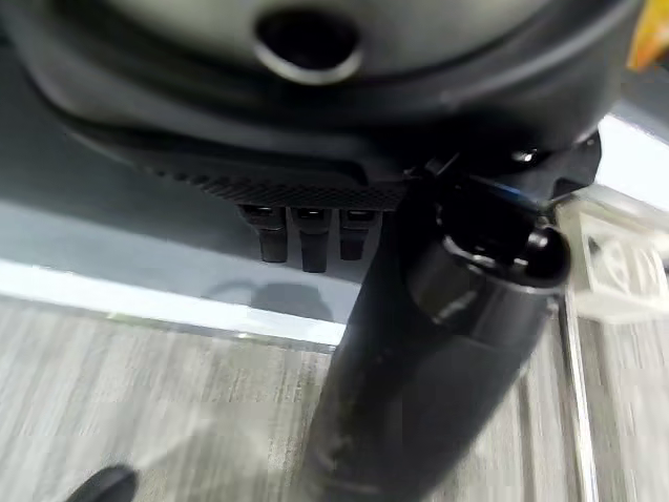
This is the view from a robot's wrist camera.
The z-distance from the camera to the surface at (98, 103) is 6 cm.
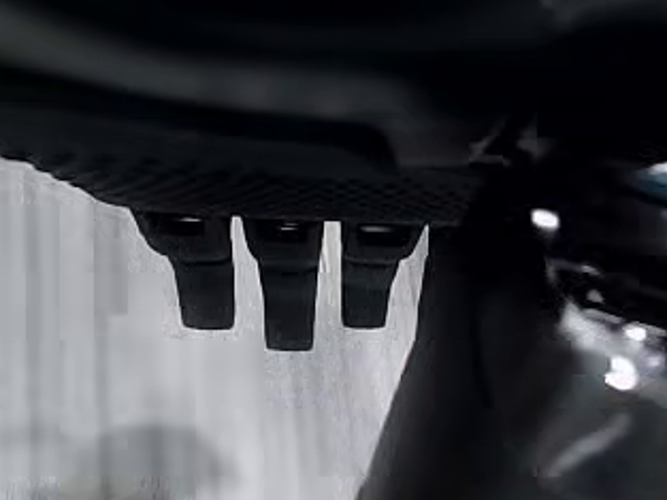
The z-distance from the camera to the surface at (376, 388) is 67 cm.
